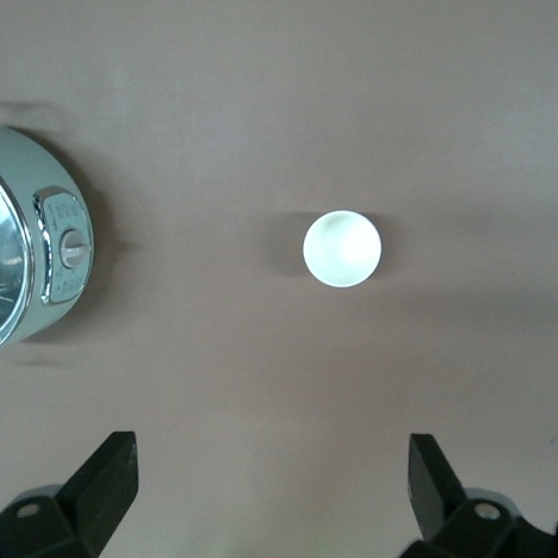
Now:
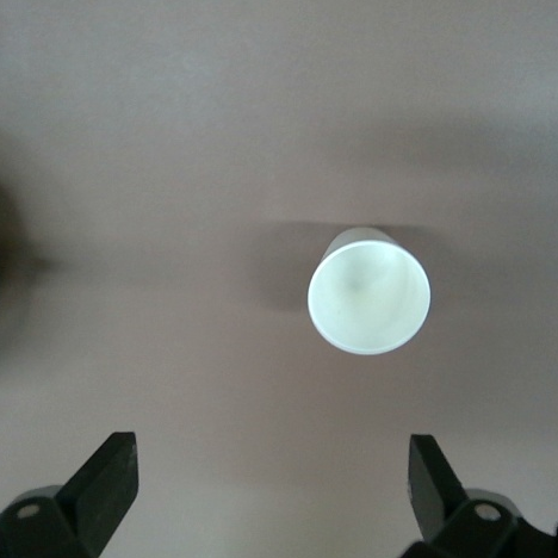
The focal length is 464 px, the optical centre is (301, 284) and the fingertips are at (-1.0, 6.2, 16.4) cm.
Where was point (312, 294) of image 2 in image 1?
[306, 250]
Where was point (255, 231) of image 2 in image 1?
[268, 219]
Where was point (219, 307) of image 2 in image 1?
[243, 274]
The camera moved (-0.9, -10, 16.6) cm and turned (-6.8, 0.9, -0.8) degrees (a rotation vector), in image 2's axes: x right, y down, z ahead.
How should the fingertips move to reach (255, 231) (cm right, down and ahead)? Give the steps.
Match in image 1: (268, 219)
Lens distortion: small
With the camera's turn undone = (268, 219) rotated by (6.8, -0.9, 0.8) degrees = (261, 161)
Disparity in y = 161 - 231 = -70 px
Pixels from centre = 161 - 284 = -123 px
Depth = (focal length × move down - pixels from centre × move ahead) / disparity = (464 × (-10) - (-123) × 16.6) / (-70) = (-4640 - (-2041.8)) / (-70) = -2598.2 / (-70) = 37.1 cm
Right of the camera = (x - centre x) × depth / focal length = (255 - 301) × 37.1 / 464 = -3.7 cm
Down from the camera = (y - centre y) × depth / focal length = (231 - 284) × 37.1 / 464 = -4.2 cm
From the fingertips = (right, down, depth) - fingertips = (-3.7, -4.2, 37.1) - (-1.0, 6.2, 16.4) = (-2.7, -10.4, 20.7) cm
Would closing now pinch that exact spot? no
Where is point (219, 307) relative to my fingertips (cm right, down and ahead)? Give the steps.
Match in image 1: (243, 274)
Lens distortion: small
With the camera's turn undone = (243, 274) rotated by (6.8, -0.9, 0.8) degrees = (236, 218)
Disparity in y = 218 - 307 = -89 px
Pixels from centre = 218 - 284 = -66 px
Depth = (focal length × move down - pixels from centre × move ahead) / disparity = (464 × (-10) - (-66) × 16.6) / (-89) = (-4640 - (-1095.6)) / (-89) = -3544.4 / (-89) = 39.8 cm
Right of the camera = (x - centre x) × depth / focal length = (219 - 301) × 39.8 / 464 = -7.0 cm
Down from the camera = (y - centre y) × depth / focal length = (307 - 284) × 39.8 / 464 = 2.0 cm
From the fingertips = (right, down, depth) - fingertips = (-7.0, 2.0, 39.8) - (-1.0, 6.2, 16.4) = (-6.0, -4.2, 23.4) cm
Would closing now pinch that exact spot? no
